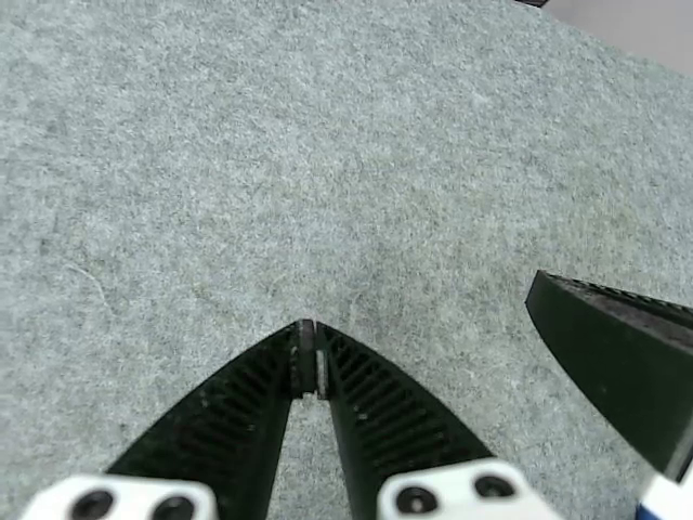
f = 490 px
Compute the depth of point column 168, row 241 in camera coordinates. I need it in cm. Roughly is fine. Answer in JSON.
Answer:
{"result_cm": 25}
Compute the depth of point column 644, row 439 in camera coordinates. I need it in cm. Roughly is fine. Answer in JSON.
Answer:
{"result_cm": 10}
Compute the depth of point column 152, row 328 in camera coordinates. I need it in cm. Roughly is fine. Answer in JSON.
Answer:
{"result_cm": 23}
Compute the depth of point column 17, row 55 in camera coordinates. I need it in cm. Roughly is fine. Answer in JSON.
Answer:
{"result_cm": 25}
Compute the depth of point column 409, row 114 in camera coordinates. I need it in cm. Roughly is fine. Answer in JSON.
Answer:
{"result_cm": 32}
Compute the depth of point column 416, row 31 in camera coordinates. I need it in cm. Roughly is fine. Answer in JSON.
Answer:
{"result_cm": 35}
